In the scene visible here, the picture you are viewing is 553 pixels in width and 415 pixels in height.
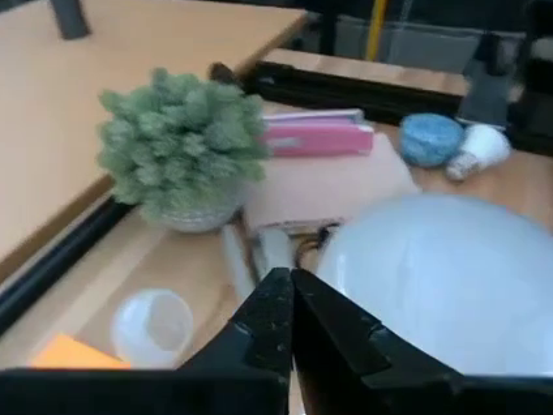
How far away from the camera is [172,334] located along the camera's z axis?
29.7 centimetres

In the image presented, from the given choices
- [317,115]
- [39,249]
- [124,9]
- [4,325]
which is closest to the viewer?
[4,325]

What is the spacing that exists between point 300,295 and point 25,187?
1.586 feet

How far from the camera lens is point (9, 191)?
0.462 metres

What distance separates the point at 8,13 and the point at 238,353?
1.257m

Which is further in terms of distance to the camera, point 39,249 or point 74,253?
point 39,249

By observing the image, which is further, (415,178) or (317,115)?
(317,115)

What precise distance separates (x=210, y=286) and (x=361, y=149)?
23.2 cm

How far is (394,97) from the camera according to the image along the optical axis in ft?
1.912

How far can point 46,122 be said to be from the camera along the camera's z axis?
58.4 centimetres

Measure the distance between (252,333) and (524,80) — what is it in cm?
23.8

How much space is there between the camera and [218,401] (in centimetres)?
3.4

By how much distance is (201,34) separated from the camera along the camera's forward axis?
83.6cm

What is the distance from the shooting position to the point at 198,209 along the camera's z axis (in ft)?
1.183

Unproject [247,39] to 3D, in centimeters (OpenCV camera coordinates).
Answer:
(-5.8, -32.1, 81.1)

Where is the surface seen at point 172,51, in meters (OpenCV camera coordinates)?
(-0.194, -0.290, 0.774)

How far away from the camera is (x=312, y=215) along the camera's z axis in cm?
40.3

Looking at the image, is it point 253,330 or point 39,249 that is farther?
point 39,249

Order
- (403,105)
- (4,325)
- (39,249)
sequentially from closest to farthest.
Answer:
(4,325) → (39,249) → (403,105)

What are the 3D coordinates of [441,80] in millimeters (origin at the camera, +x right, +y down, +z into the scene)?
(241, -187, 645)

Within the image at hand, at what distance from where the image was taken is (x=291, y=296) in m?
0.087

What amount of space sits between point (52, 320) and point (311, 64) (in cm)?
54.9

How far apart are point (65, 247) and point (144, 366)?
15.0 cm
